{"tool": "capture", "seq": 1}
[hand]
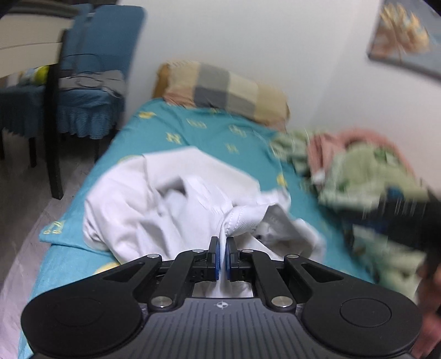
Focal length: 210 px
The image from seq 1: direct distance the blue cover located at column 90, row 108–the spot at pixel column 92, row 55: 47 centimetres.
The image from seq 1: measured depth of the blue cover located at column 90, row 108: 75 centimetres.
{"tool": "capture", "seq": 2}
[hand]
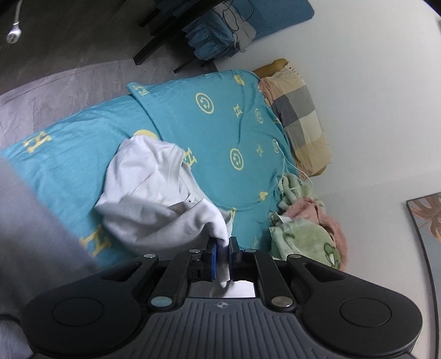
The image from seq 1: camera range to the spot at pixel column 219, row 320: 5 centimetres.
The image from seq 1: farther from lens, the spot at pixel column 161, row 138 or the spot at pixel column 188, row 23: The spot at pixel column 188, row 23.
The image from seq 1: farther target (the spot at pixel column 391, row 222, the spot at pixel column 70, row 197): The spot at pixel column 70, row 197.
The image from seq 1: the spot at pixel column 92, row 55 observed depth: 84 centimetres.
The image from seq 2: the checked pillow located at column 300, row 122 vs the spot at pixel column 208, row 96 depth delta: 52 centimetres.
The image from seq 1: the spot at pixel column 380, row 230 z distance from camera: 37 centimetres.
